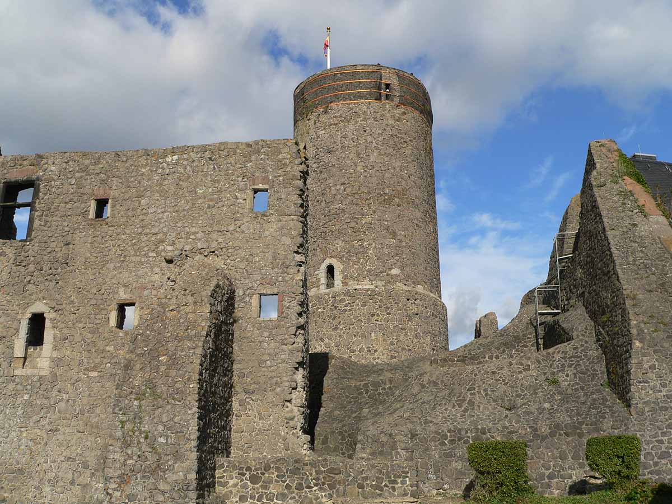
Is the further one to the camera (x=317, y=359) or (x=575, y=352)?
(x=317, y=359)

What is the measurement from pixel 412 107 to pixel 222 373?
1412 centimetres

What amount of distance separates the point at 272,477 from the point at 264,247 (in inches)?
179

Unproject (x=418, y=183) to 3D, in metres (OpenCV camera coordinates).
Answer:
(2.85, -2.35, 22.38)

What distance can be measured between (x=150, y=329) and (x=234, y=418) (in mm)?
2361

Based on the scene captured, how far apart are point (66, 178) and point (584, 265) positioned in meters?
12.5

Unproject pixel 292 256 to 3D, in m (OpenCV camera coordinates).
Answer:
(-0.90, 0.10, 13.32)

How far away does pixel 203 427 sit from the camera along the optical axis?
11195mm

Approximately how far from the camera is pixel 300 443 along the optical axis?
12.3 meters

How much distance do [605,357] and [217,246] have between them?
844 cm

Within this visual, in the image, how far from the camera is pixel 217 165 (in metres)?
14.2

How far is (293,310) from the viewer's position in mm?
12984

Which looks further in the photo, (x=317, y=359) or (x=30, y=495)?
(x=317, y=359)

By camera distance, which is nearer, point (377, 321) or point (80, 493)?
point (80, 493)

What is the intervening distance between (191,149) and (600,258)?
9568 millimetres

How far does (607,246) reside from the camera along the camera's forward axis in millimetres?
14359

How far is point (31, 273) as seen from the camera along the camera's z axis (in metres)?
13.9

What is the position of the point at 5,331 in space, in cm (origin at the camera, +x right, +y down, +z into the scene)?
(-690, 166, 1352)

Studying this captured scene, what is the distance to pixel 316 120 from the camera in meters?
23.1

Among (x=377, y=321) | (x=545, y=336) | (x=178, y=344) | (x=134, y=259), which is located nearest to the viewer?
(x=178, y=344)

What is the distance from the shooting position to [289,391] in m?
12.5

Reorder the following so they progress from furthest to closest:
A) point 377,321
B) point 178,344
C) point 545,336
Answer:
point 377,321 → point 545,336 → point 178,344

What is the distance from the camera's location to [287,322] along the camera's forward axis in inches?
509
